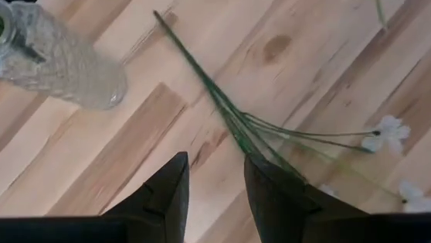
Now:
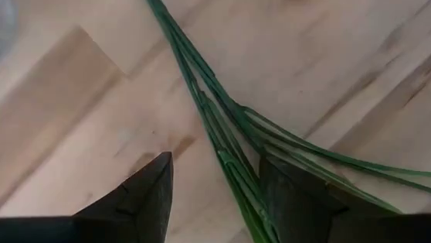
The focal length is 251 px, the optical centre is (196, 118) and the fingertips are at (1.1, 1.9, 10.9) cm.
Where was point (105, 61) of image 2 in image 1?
[178, 99]
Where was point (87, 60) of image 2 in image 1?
[168, 99]
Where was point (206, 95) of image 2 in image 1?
[226, 110]
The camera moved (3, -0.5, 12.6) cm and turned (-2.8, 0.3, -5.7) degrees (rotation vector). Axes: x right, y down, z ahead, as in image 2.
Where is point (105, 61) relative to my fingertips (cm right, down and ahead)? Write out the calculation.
Match in image 1: (178, 99)
Lens distortion: small
Without the rotation = (178, 99) rotated by (2.8, -0.3, 5.7) degrees = (179, 85)
Parallax in x = 179 - 105 = 74 px
Pixels from centre = 179 - 196 = -17 px
Depth = (focal length * move right - pixels from centre * move ahead) / parallax = (251 * 3 - (-17) * 12.6) / 74 = (753 - (-214.2)) / 74 = 967.2 / 74 = 13.1 cm
Right of the camera = (x - centre x) * depth / focal length = (105 - 196) * 13.1 / 251 = -4.7 cm
Down from the camera = (y - centre y) * depth / focal length = (61 - 118) * 13.1 / 251 = -3.0 cm
From the fingertips = (right, down, depth) - fingertips = (-4.7, -3.0, 13.1) - (1.1, 1.9, 10.9) = (-5.8, -4.9, 2.2) cm
Between the fingers? no
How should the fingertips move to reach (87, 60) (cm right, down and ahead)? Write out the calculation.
Match in image 1: (168, 99)
Lens distortion: small
Without the rotation = (168, 99) rotated by (2.8, -0.3, 5.7) degrees = (169, 84)
Parallax in x = 169 - 87 = 82 px
Pixels from centre = 169 - 196 = -27 px
Depth = (focal length * move right - pixels from centre * move ahead) / parallax = (251 * 3 - (-27) * 12.6) / 82 = (753 - (-340.2)) / 82 = 1093.2 / 82 = 13.3 cm
Right of the camera = (x - centre x) * depth / focal length = (87 - 196) * 13.3 / 251 = -5.8 cm
Down from the camera = (y - centre y) * depth / focal length = (60 - 118) * 13.3 / 251 = -3.1 cm
From the fingertips = (right, down, depth) - fingertips = (-5.8, -3.1, 13.3) - (1.1, 1.9, 10.9) = (-6.9, -5.0, 2.4) cm
Between the fingers? no
